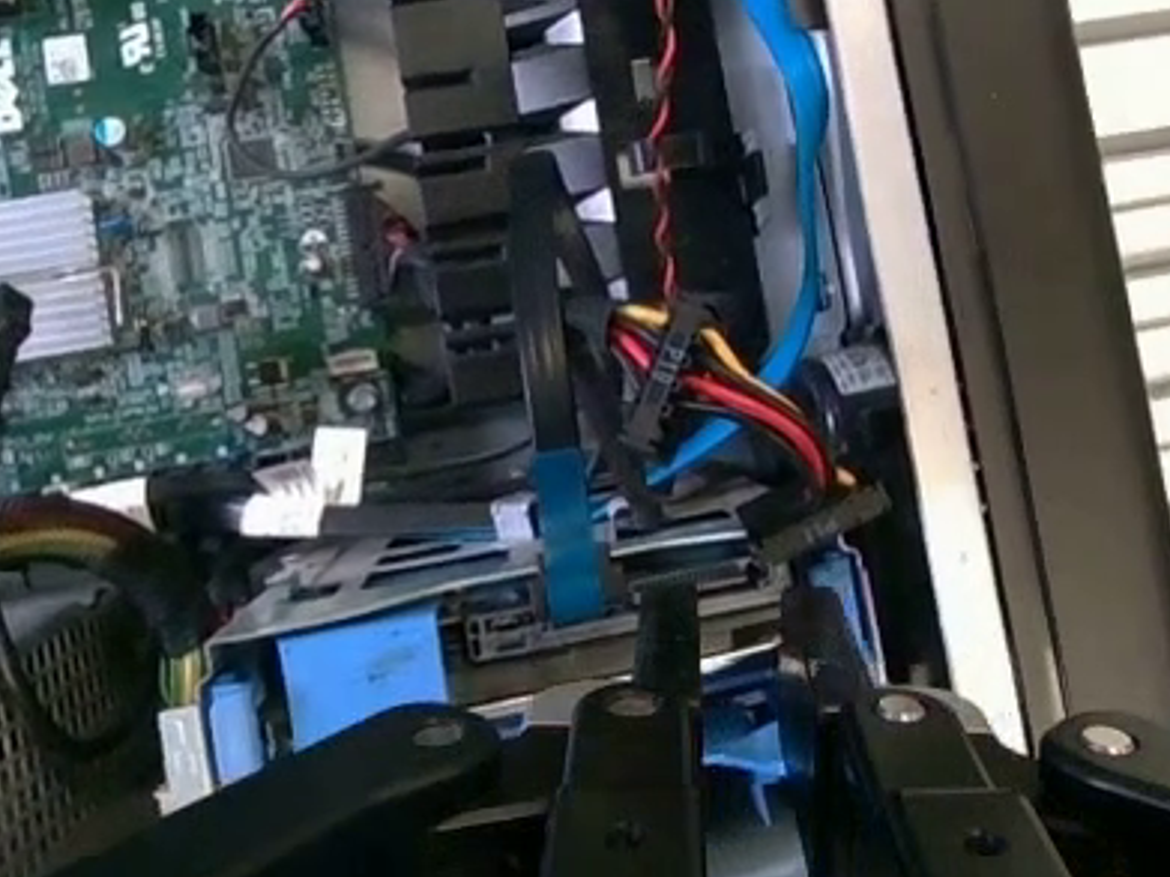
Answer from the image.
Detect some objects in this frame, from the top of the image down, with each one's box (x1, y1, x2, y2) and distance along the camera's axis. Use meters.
1. black cable connector: [622, 296, 715, 455], 0.168 m
2. blue flat cable: [533, 449, 607, 626], 0.173 m
3. black cable connector: [748, 485, 889, 566], 0.198 m

